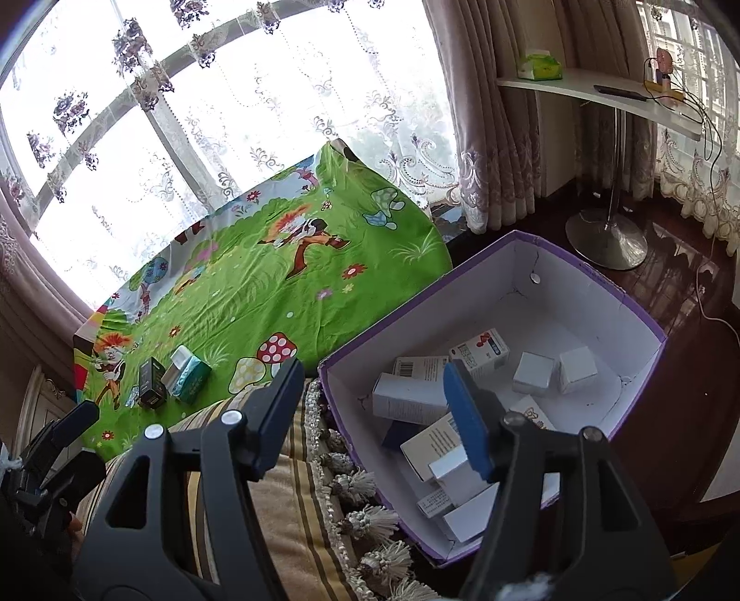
the surface at (282,399) distance to camera = 3 inches
the bright green cartoon cloth seen at (259,296) depth estimate = 17 inches
the purple-rimmed cardboard box seen at (546,250) depth value = 12 inches
range the purple-rimmed cardboard box seen at (546,250) to the bright green cartoon cloth seen at (259,296) = 17 inches
